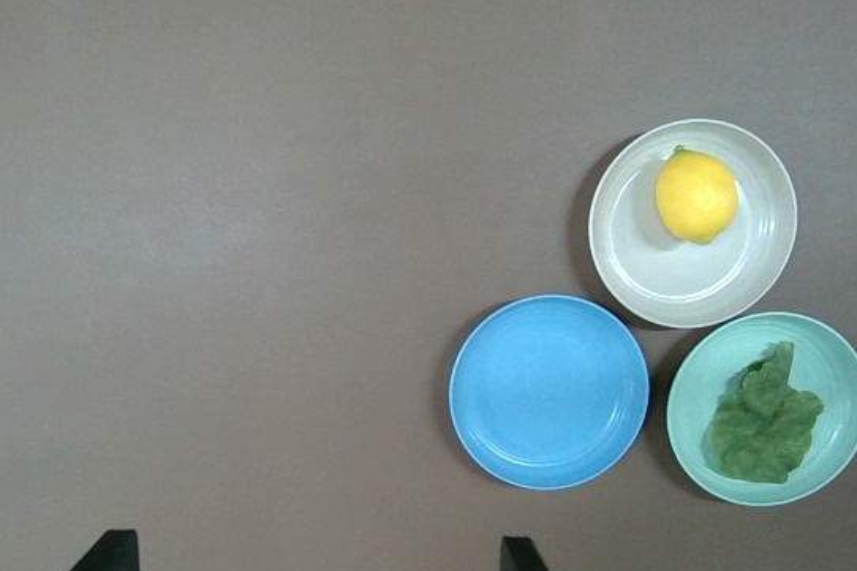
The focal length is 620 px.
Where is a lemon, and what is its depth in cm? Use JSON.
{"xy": [698, 195], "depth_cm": 54.2}
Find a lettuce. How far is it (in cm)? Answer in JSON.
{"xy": [764, 427], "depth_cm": 61.9}
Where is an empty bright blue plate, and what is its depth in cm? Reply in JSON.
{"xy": [547, 393], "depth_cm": 62.6}
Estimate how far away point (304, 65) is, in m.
0.601
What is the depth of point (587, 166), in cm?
60.4
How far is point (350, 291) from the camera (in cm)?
62.8
